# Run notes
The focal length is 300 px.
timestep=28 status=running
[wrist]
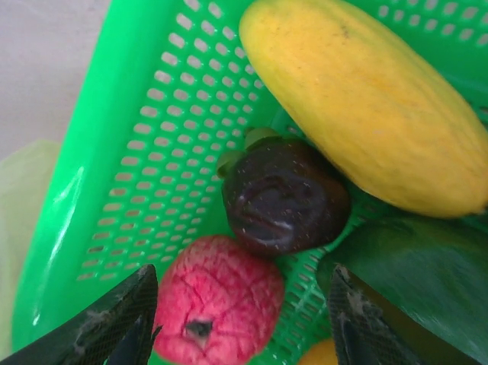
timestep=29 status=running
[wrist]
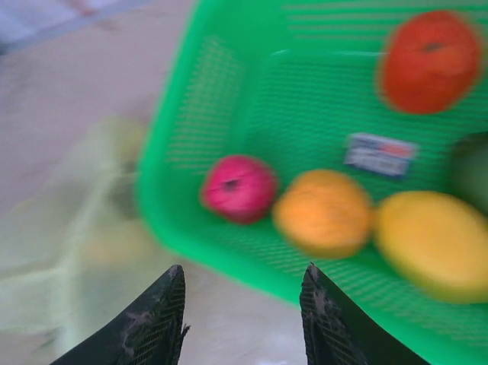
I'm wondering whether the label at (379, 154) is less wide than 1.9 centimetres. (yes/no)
No
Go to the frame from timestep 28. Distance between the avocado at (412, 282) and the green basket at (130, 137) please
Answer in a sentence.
The direct distance between the avocado at (412, 282) and the green basket at (130, 137) works out to 11.7 centimetres.
